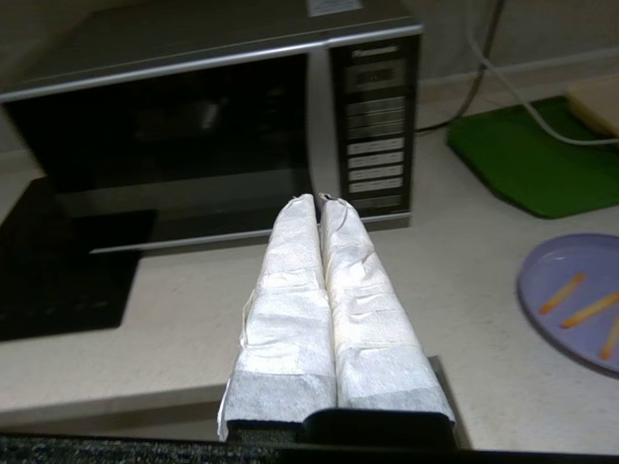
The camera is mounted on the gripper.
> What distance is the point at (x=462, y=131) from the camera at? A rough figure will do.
It's about 77 cm away.
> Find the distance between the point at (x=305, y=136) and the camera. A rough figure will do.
I'd say 51 cm.
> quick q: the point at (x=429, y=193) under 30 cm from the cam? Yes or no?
No
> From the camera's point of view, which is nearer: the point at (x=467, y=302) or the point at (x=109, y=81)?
The point at (x=109, y=81) is closest.
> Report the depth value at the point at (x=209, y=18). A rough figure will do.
I'd estimate 56 cm.
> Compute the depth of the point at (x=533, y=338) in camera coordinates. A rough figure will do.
The point at (x=533, y=338) sits about 48 cm away.
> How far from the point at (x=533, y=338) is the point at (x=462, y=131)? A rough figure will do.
Just about 43 cm.
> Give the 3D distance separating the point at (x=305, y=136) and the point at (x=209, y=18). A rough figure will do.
Estimated: 23 cm.
